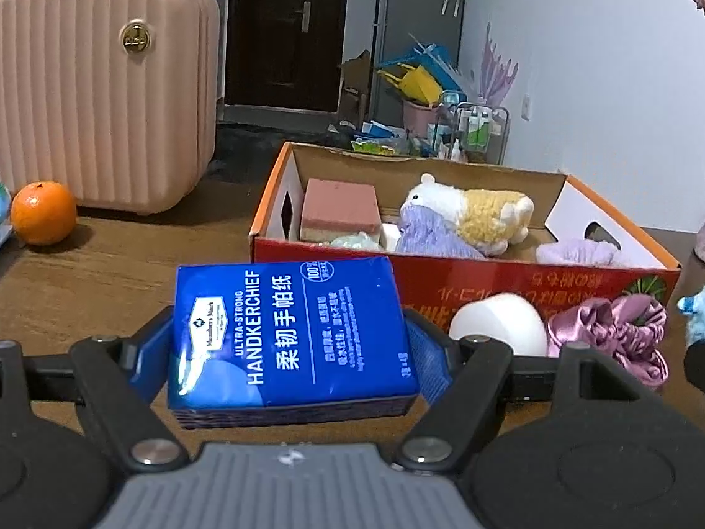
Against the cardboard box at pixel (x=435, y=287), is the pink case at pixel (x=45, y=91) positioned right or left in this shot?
Left.
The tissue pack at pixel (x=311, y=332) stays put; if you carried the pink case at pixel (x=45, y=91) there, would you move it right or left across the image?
Right.
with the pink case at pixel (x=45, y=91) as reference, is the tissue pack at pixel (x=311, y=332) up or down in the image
Down.
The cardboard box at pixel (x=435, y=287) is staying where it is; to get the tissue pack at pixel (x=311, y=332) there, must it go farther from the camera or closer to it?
Farther.
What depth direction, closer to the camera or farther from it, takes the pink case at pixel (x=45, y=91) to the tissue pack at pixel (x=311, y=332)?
Closer.
